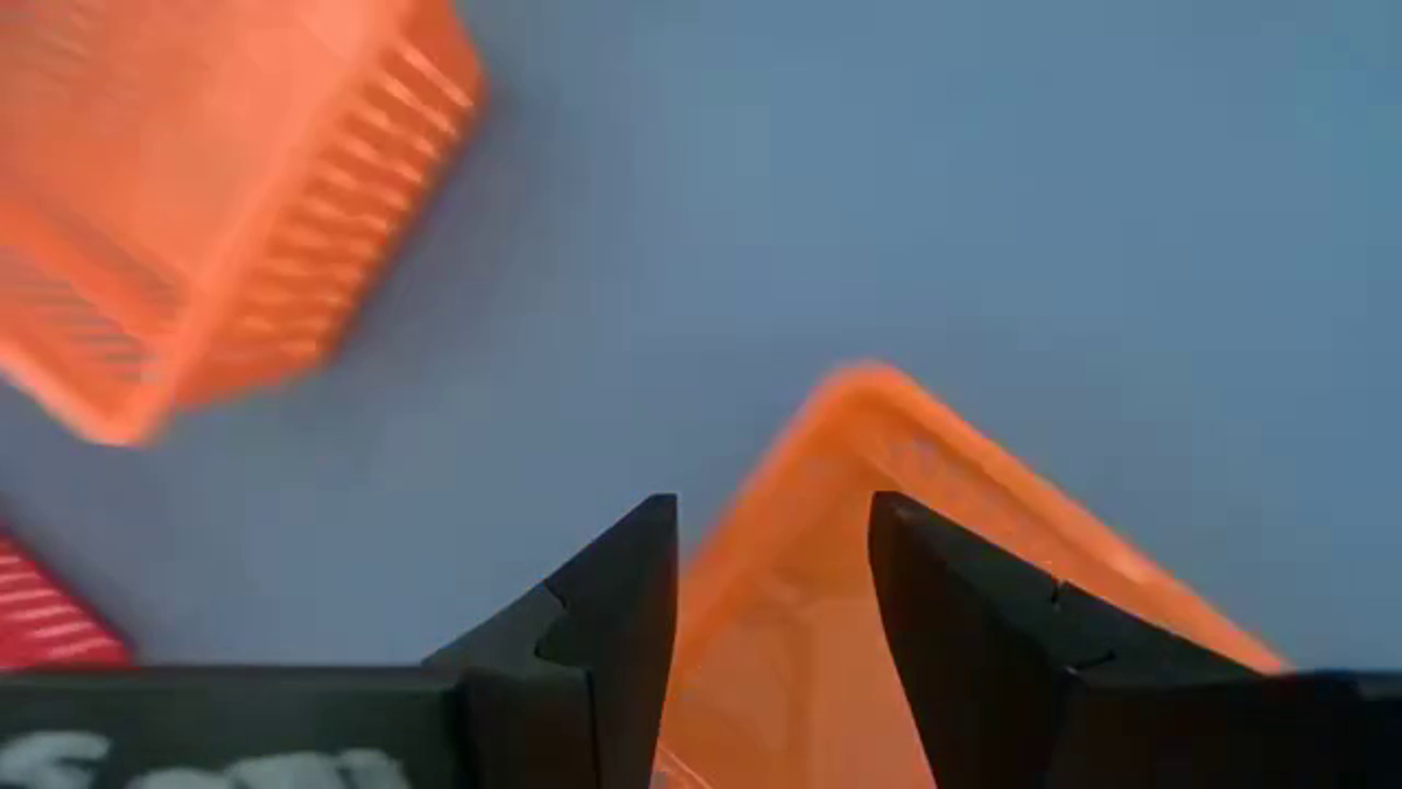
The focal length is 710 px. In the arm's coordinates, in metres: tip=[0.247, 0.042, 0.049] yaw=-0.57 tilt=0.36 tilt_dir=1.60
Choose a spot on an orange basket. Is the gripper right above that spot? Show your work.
Orange basket: at (231, 130)
Going straight down, the gripper lands at: (801, 460)
Gap right in the image: about -0.157 m
Gap up in the image: about 0.086 m
Image right, in the arm's axes = (cos(yaw), sin(yaw)) = (cos(-0.57), sin(-0.57)) = (0.842, -0.540)
Image up, in the arm's axes = (-sin(yaw), cos(yaw)) = (0.540, 0.842)
Move = gap right * image right + gap up * image up = -0.157 * (0.842, -0.540) + 0.086 * (0.540, 0.842) = (-0.086, 0.157) m
Goal = tip + move = (0.247, 0.042) + (-0.086, 0.157) = (0.161, 0.199) m
Distance to move = sqrt((-0.086)^2 + 0.157^2) = 0.179 m
Lined up (within 0.02 m)? 0.179 >= 0.02, so no
